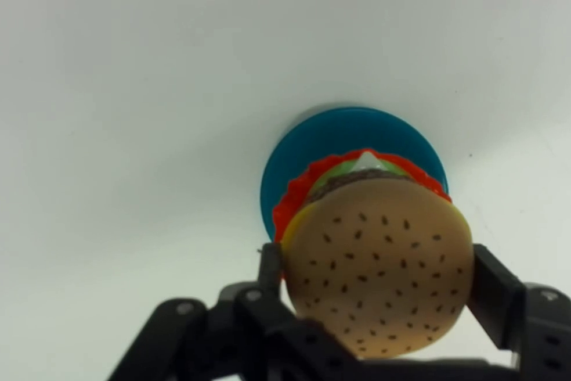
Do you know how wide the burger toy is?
roughly 6.0 cm
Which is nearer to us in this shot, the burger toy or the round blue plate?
The burger toy is closer to the camera.
